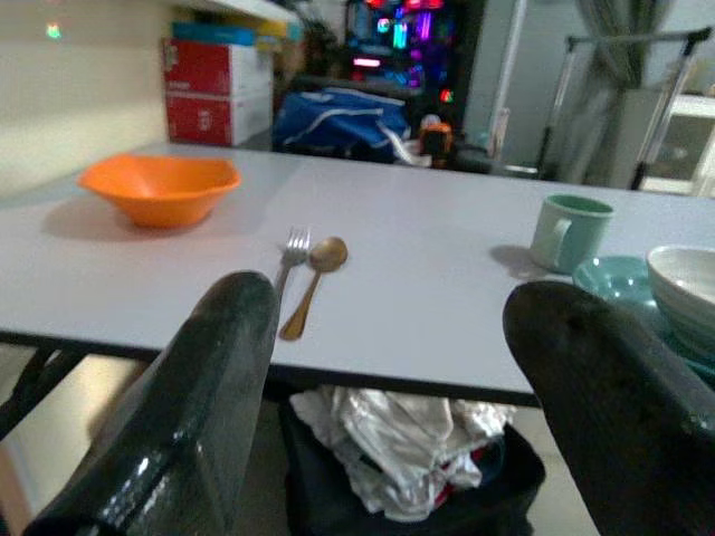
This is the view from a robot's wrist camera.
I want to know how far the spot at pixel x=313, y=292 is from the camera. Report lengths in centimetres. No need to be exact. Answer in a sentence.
In this image, the depth of the spot at pixel x=313, y=292 is roughly 42 cm.
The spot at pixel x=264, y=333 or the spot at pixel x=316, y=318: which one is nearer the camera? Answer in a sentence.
Weighing the spot at pixel x=264, y=333 against the spot at pixel x=316, y=318 for camera distance, the nearer is the spot at pixel x=264, y=333.
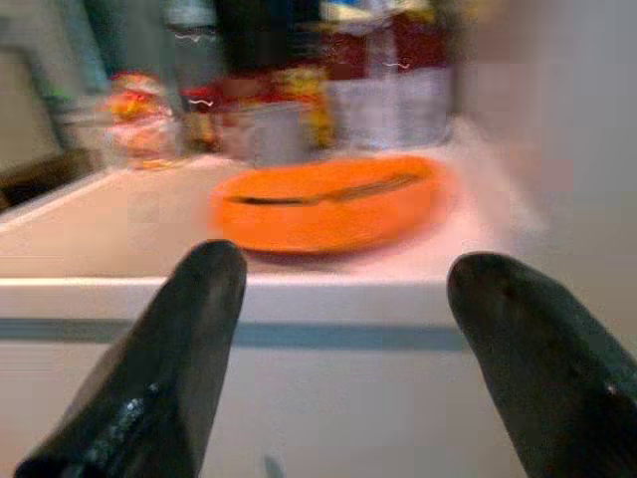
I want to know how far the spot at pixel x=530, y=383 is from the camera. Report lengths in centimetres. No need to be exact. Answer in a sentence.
In this image, the depth of the spot at pixel x=530, y=383 is roughly 7 cm.
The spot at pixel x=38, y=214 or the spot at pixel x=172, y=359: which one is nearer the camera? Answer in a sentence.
Weighing the spot at pixel x=38, y=214 against the spot at pixel x=172, y=359 for camera distance, the nearer is the spot at pixel x=172, y=359.
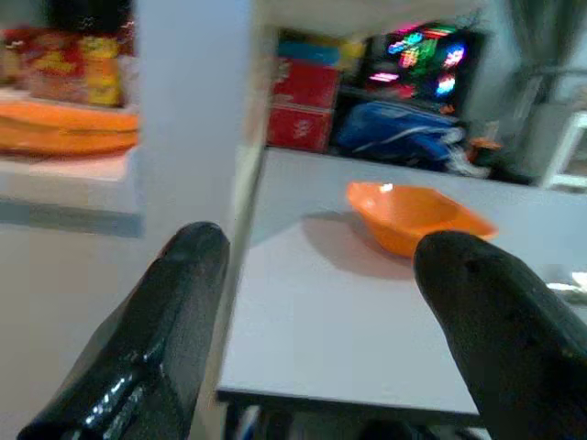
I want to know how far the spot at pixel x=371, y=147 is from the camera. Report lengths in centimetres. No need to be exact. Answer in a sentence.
In this image, the depth of the spot at pixel x=371, y=147 is roughly 101 cm.
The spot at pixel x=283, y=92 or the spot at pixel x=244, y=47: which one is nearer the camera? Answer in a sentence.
Weighing the spot at pixel x=283, y=92 against the spot at pixel x=244, y=47 for camera distance, the nearer is the spot at pixel x=244, y=47.
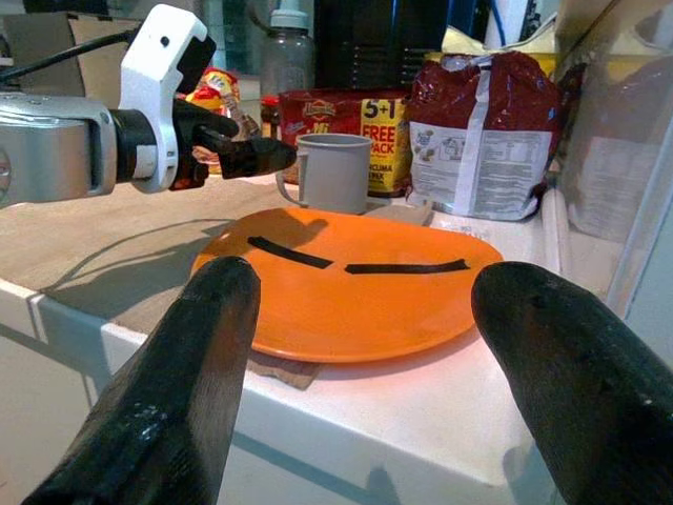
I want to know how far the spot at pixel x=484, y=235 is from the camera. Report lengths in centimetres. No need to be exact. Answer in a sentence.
In this image, the depth of the spot at pixel x=484, y=235 is roughly 42 cm.
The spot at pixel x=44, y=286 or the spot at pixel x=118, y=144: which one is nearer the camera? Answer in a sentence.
Weighing the spot at pixel x=44, y=286 against the spot at pixel x=118, y=144 for camera distance, the nearer is the spot at pixel x=118, y=144.
